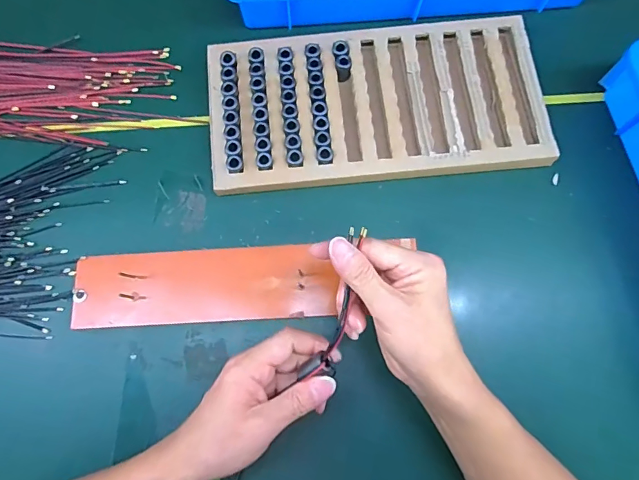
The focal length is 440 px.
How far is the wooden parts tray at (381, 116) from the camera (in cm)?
49.5
